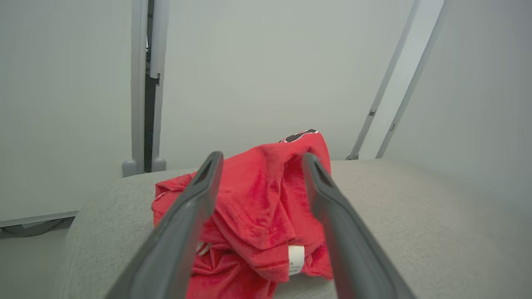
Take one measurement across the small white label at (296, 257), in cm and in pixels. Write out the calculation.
Physical span ≈ 2.7 cm
Endpoints: (296, 245), (296, 273)
Span in the image = 273 - 245 = 28 px
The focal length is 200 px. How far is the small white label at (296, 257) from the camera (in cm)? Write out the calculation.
Distance = focal length * physical span / span in the image = 200 * 2.7 / 28 = 19.3 cm
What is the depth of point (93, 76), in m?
0.475
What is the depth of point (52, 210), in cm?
55.0
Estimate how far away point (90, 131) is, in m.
0.521
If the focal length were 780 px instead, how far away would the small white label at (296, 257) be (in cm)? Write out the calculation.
Distance = focal length * physical span / span in the image = 780 * 2.7 / 28 = 75.2 cm
